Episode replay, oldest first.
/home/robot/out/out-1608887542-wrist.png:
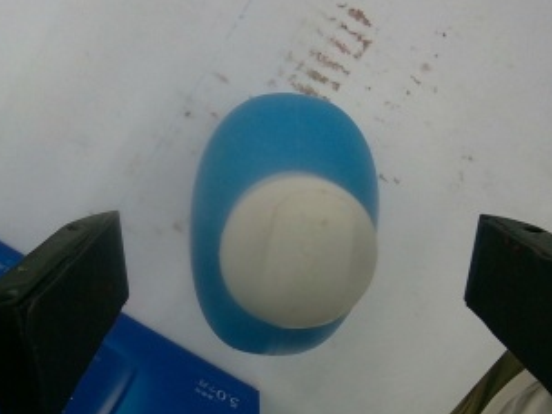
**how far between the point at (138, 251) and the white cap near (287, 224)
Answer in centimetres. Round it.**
22 cm.

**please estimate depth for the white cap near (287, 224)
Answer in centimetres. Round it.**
7 cm.

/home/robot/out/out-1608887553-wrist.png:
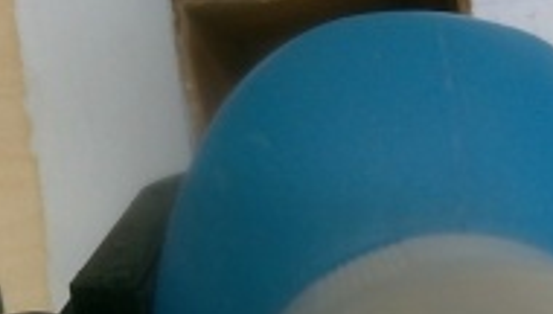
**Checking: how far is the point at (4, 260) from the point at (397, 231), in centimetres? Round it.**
40 cm.

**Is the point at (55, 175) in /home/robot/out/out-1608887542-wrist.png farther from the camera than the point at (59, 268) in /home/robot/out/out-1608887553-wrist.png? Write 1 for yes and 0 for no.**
0

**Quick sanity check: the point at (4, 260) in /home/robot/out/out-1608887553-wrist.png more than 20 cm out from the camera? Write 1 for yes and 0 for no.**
1

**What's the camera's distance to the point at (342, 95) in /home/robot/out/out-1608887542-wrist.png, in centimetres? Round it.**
27 cm.

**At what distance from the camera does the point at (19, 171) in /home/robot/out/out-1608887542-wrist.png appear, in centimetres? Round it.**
25 cm.

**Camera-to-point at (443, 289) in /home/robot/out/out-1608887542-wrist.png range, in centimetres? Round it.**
30 cm.

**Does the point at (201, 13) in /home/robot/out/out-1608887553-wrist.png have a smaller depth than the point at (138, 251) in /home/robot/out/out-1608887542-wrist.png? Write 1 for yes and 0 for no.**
1

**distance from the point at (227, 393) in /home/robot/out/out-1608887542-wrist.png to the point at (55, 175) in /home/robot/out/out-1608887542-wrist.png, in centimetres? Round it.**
19 cm.

